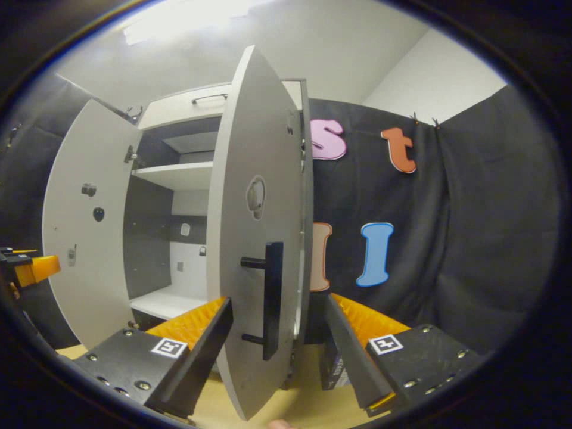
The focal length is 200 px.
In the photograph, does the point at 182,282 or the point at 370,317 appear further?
the point at 182,282

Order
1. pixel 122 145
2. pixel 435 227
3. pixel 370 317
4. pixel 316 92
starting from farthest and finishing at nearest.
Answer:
pixel 316 92 > pixel 435 227 > pixel 122 145 > pixel 370 317

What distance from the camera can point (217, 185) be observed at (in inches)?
5.88

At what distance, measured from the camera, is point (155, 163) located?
50.2 cm

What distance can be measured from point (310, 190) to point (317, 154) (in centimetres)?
39.8

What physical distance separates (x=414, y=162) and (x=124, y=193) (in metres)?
1.063

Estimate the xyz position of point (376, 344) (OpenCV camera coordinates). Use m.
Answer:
(0.043, 0.067, 0.062)

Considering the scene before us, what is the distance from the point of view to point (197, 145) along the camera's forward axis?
583mm

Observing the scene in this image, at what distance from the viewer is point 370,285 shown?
26.40 inches

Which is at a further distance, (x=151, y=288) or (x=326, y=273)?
(x=326, y=273)

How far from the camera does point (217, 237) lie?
142 mm

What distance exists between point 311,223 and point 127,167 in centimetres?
51.1

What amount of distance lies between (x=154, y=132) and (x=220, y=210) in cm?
53.8

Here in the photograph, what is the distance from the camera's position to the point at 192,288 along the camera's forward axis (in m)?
0.631

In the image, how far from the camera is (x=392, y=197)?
2.207 ft

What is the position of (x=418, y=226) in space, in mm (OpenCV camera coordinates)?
(542, 49, 643)

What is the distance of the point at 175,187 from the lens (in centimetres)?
61.4
